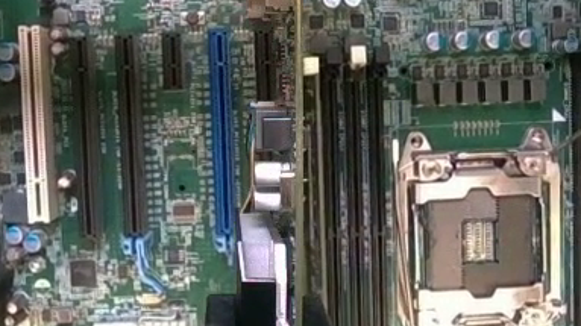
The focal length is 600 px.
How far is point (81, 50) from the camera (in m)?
0.262
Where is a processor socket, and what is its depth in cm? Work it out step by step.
Position in the image: (480, 214)
Edges: (399, 242), (560, 237)
Size in pixels = √((560 - 399)² + (242 - 237)²) = 161 px
Real size ≈ 7.4 cm
Depth = focal length × real size / size in pixels = 600 × 7.4 / 161 = 27.6 cm
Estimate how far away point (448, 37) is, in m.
0.268
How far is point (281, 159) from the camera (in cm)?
16.2
